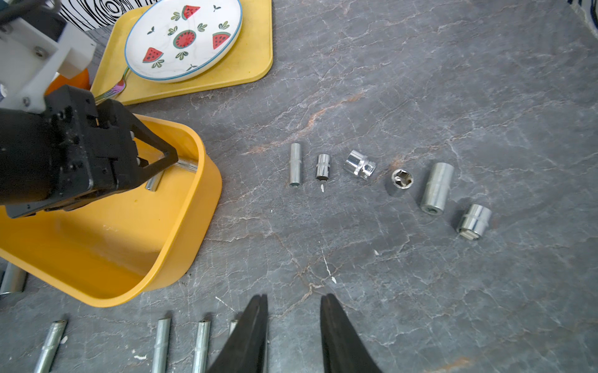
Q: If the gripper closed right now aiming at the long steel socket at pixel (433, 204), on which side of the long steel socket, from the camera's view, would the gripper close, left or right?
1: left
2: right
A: 1
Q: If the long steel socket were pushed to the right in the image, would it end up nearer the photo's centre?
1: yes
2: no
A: 2
